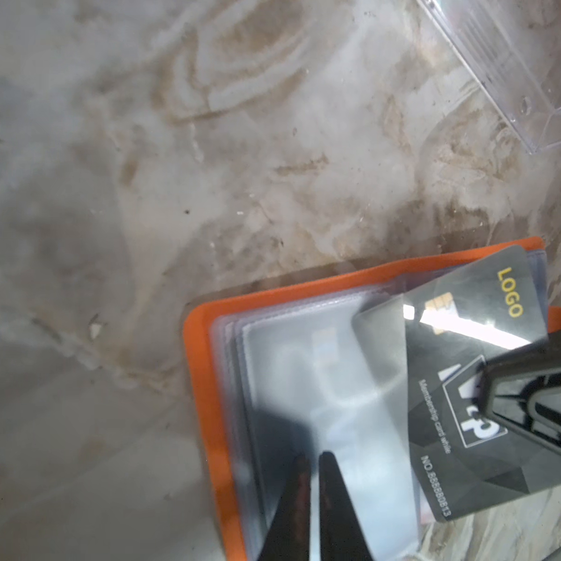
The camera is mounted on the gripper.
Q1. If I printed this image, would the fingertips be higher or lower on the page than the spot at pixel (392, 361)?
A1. lower

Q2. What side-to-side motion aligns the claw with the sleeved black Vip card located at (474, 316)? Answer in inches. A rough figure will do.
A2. right 2

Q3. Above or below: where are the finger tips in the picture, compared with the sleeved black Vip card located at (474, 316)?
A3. below

